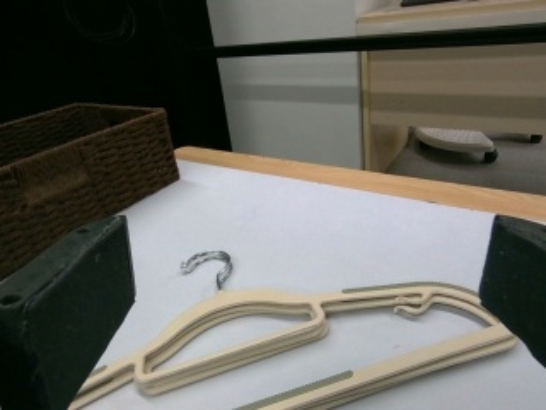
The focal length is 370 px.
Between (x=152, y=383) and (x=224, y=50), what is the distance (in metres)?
1.359

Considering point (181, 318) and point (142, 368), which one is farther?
point (181, 318)

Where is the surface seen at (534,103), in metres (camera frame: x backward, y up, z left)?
(-1.210, 0.334, -0.861)

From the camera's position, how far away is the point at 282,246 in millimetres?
416

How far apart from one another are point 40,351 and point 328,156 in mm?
1694

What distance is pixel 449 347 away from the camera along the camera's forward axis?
10.47 inches

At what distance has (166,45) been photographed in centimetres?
148.0

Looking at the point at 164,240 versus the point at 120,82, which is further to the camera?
the point at 120,82

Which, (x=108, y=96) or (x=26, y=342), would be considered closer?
(x=26, y=342)

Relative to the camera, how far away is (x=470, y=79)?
1284mm

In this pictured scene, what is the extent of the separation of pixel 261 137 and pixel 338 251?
1529 millimetres

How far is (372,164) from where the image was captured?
1674 millimetres

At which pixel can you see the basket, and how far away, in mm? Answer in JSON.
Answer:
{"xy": [23, 192], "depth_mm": 429}

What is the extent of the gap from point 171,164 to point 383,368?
0.451 metres

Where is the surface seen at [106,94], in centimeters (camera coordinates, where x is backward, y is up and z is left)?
(-133.9, 39.9, 60.3)

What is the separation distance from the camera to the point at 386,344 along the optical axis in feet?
0.937

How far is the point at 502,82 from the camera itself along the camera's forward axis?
1235mm

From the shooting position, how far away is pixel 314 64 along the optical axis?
1532 millimetres

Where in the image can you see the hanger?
(296, 337)
